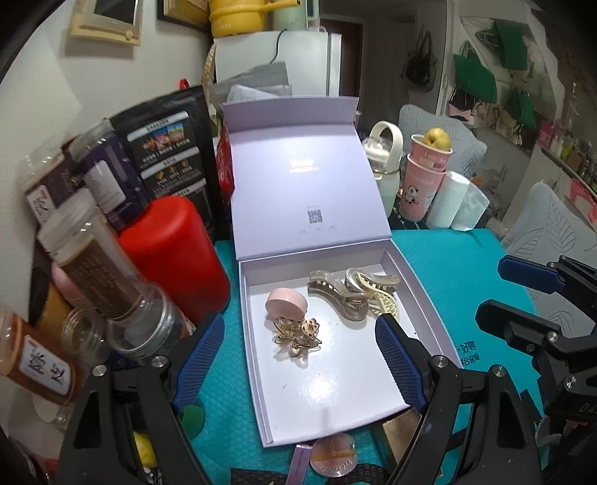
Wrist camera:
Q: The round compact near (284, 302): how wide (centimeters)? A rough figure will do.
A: The width of the round compact near (284, 302) is 5 cm.
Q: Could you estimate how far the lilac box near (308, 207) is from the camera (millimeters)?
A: The z-distance from the camera to the lilac box near (308, 207) is 316 mm.
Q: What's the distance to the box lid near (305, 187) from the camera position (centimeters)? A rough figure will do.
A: The box lid near (305, 187) lies at roughly 32 cm from the camera.
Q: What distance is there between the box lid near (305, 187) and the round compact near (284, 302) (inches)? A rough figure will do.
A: The distance separating the box lid near (305, 187) and the round compact near (284, 302) is roughly 7 in.
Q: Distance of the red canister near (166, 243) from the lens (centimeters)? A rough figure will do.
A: The depth of the red canister near (166, 243) is 20 cm.
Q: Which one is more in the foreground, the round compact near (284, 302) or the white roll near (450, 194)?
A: Of the round compact near (284, 302) and the white roll near (450, 194), the camera is closer to the round compact.
